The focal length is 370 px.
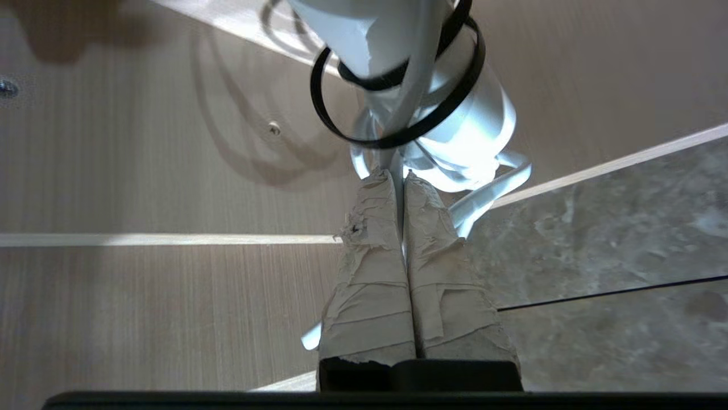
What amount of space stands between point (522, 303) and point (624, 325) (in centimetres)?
7.4

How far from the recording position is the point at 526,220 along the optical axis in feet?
1.063

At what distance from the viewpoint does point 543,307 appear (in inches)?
11.94

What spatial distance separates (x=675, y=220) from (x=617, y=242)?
39 mm

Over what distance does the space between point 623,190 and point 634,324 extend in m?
0.099

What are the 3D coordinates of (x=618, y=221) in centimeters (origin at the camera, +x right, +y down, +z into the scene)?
(19.5, 1.3, 27.9)

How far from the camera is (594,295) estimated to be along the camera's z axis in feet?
0.929

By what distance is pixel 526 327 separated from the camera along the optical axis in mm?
307

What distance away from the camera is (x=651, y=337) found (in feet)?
0.815

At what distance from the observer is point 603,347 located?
268 millimetres

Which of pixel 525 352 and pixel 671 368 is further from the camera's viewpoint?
pixel 525 352

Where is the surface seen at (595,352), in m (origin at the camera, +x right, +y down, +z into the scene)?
(0.172, 0.110, 0.271)

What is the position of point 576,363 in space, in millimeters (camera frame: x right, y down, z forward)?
(162, 121, 278)

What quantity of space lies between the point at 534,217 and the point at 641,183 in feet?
0.264

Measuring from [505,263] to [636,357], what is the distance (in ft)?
0.372

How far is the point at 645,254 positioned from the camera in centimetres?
26.3

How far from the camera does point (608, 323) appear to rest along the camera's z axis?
10.60 inches

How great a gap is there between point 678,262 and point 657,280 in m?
0.018

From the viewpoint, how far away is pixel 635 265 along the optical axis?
266 millimetres
